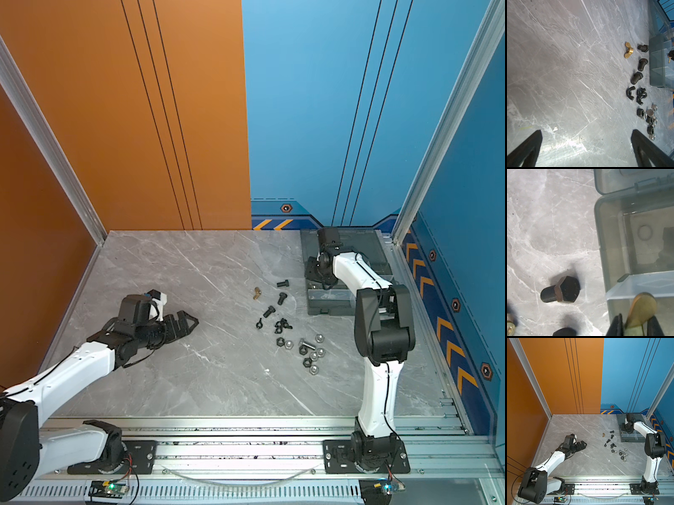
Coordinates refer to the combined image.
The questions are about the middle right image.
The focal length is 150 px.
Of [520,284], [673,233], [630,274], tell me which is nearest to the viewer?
[673,233]

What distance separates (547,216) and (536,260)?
53 mm

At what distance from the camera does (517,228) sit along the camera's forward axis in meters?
0.23

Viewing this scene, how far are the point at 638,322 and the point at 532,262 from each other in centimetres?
16.5

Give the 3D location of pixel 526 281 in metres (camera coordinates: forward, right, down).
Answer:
(0.226, -0.074, 0.032)

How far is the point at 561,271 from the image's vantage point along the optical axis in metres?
0.20

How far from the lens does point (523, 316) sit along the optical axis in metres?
0.23

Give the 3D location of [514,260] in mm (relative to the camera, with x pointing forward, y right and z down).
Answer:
(233, -90, 8)

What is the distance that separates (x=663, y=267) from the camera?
137 millimetres

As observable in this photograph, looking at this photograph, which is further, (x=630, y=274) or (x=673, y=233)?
(x=630, y=274)

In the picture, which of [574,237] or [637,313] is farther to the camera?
[574,237]

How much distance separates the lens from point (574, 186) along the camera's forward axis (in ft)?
0.59

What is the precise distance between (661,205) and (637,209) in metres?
0.02

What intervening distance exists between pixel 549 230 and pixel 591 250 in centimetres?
5.8

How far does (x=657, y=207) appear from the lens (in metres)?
0.13

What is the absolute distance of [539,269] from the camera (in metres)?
0.21

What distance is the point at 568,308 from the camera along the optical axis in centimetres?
19.9
